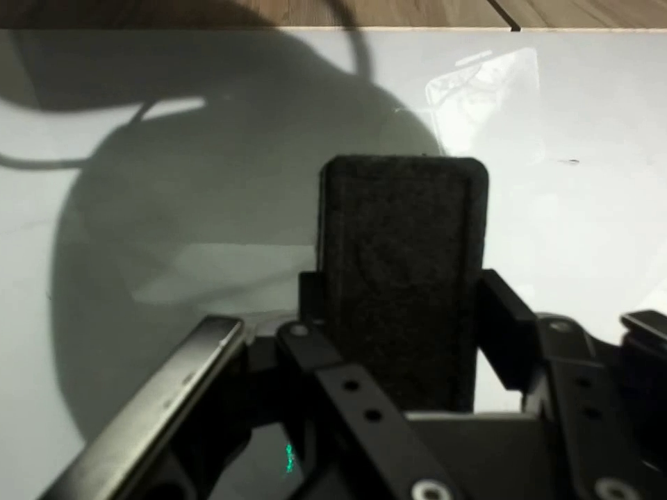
Give me the range from the camera to the dark grey duster at (403, 222). (Unit: cm) -> 17.1cm
Let me know the depth of the surface at (65, 65). (Unit: cm) -> 47.6cm
Tell me whether the surface at (15, 25) is closer to the camera than the surface at (403, 471). True or false? -> False
Estimate depth: the surface at (307, 324). (Unit: cm) -> 12.5cm
Hey, which is nearer the camera, the surface at (100, 52) or the surface at (150, 394)? -> The surface at (150, 394)
Tell me if the surface at (351, 52) is nearer to the camera than 40cm. True or false? -> False
Using depth, how far is the surface at (65, 65) from the surface at (150, 394) (cm)? -> 48.3cm
